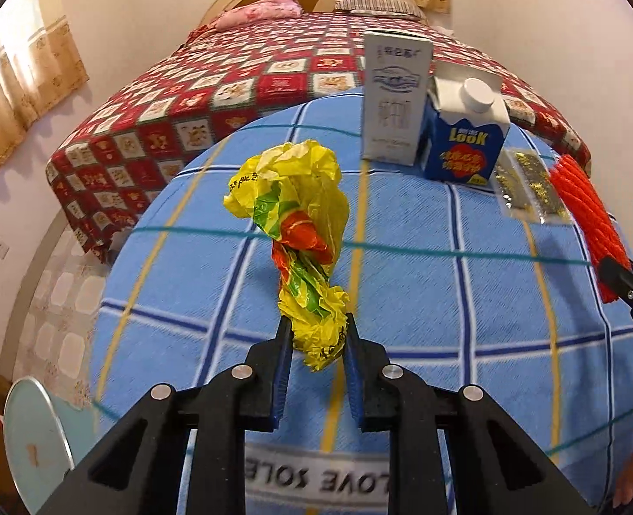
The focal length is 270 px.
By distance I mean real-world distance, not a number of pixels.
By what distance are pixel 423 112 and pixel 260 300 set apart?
19.9 cm

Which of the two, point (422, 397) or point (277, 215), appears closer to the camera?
point (422, 397)

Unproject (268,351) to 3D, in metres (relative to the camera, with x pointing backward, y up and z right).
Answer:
(-0.085, -0.031, -0.016)

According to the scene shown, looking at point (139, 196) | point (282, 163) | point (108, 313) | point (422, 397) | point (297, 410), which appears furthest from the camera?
point (139, 196)

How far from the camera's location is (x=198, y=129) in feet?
1.53

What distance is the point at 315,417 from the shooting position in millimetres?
129

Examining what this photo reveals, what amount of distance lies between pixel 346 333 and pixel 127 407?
0.501 feet

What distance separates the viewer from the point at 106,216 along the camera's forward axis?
0.72m

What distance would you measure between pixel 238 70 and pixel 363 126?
47.3cm

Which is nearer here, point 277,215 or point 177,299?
point 277,215

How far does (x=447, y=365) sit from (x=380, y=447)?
0.06 m

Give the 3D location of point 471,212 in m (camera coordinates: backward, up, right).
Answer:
(-0.201, 0.038, 0.133)

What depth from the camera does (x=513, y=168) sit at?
0.752 ft

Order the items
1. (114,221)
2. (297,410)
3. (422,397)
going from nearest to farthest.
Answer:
(422,397) → (297,410) → (114,221)

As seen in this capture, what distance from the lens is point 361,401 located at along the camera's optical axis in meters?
0.07

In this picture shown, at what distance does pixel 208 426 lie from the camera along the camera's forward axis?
0.05 m

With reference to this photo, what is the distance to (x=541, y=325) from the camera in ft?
0.46

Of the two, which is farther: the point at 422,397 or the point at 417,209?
the point at 417,209

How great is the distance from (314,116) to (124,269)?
0.847ft

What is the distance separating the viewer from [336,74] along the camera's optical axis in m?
0.41

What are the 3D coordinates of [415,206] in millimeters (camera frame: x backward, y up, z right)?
(-206, 41, 81)

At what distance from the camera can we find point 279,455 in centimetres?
11.6

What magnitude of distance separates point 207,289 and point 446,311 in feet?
0.53
